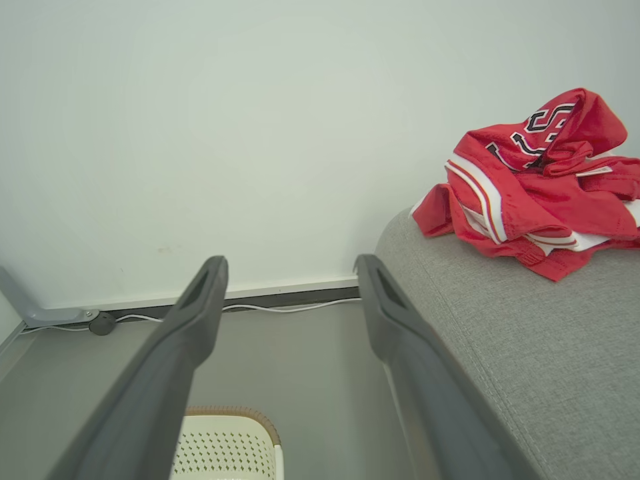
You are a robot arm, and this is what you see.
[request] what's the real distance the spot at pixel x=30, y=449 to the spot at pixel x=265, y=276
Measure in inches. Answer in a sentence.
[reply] The spot at pixel x=30, y=449 and the spot at pixel x=265, y=276 are 19.9 inches apart.
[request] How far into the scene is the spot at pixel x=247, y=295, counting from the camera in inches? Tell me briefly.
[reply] The depth of the spot at pixel x=247, y=295 is 28.2 inches.
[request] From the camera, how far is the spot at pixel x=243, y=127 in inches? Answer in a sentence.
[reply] As far as I can tell, the spot at pixel x=243, y=127 is 21.3 inches from the camera.
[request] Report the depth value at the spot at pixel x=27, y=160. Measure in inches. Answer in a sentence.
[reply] The camera's distance to the spot at pixel x=27, y=160 comes out to 20.9 inches.
